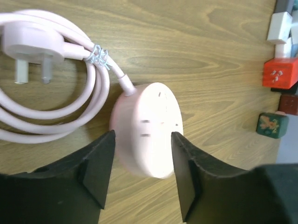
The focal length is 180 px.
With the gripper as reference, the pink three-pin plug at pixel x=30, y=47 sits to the left.
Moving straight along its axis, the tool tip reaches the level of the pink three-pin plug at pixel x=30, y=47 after 3 centimetres.
